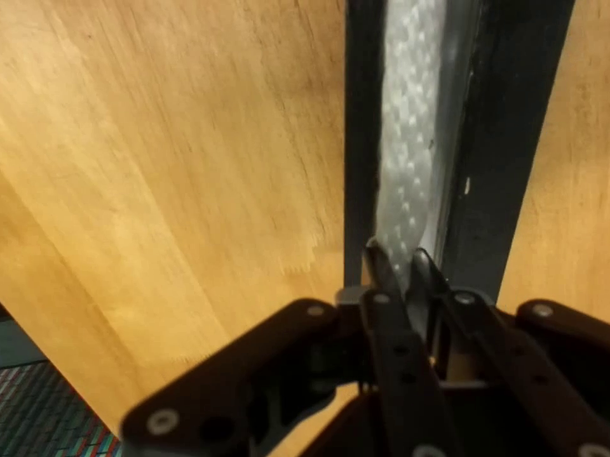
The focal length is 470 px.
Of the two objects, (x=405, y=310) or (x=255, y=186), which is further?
(x=255, y=186)

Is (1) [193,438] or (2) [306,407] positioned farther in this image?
(2) [306,407]

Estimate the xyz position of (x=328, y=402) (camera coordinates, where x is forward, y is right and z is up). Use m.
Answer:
(0.122, 0.006, -0.046)

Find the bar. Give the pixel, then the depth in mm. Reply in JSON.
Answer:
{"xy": [502, 126], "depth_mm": 158}

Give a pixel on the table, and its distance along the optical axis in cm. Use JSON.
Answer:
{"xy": [160, 126], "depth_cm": 23.6}

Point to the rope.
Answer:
(412,96)

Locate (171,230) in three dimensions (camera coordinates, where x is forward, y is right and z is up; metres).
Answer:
(0.272, -0.078, -0.001)

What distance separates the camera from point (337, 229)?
0.261 m

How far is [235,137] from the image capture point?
23.5cm

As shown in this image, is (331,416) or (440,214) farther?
(331,416)

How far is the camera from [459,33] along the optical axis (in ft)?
0.483

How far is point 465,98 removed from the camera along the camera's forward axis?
0.155 m

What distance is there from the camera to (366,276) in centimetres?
16.5

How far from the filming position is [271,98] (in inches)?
8.72

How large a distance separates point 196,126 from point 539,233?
189mm

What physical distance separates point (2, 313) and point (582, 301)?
1.407 m

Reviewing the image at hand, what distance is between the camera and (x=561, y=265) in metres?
0.260

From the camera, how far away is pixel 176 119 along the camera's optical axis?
0.763ft

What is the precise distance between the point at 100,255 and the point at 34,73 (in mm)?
110

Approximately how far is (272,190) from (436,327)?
0.458 ft
